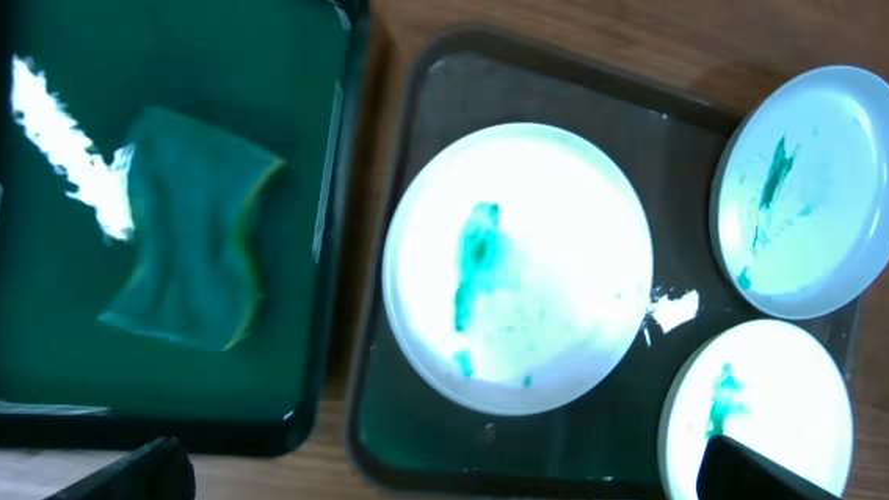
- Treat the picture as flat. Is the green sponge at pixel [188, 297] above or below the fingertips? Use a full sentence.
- In the picture, the green sponge at pixel [188, 297] is above the fingertips.
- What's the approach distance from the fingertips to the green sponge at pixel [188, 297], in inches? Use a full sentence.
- Depth-wise, along the approach, the green sponge at pixel [188, 297] lies in front of the fingers by 7.2 inches.
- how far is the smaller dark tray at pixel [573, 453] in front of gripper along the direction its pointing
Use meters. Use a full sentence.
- Along the tool axis, the smaller dark tray at pixel [573, 453] sits beyond the tool tip by 0.206 meters.
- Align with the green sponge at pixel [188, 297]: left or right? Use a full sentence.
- The green sponge at pixel [188, 297] lies to the gripper's left.
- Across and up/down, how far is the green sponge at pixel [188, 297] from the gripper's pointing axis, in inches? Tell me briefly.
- It's 5.7 inches to the left and 2.4 inches down.
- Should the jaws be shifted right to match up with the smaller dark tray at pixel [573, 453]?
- yes
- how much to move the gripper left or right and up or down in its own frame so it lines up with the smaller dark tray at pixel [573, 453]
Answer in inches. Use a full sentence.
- The gripper should go 3.6 inches to the right and 7.9 inches down.
